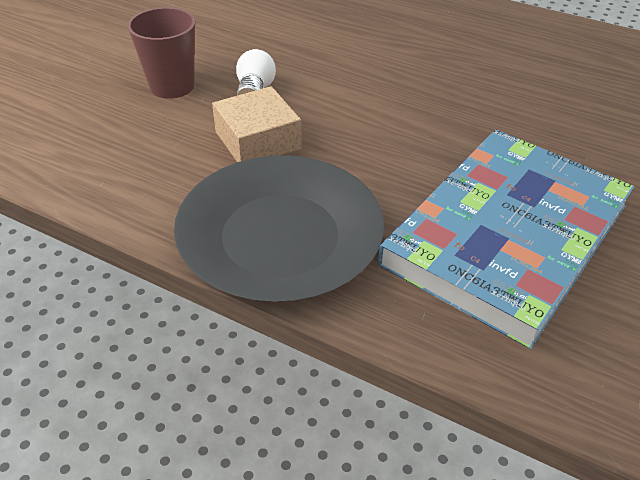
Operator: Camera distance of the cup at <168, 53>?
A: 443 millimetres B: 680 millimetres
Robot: B
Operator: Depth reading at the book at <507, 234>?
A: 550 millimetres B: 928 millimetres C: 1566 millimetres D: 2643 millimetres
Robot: A
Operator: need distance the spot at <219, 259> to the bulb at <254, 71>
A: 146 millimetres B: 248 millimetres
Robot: B
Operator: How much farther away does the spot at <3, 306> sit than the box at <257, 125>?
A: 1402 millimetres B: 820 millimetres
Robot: B
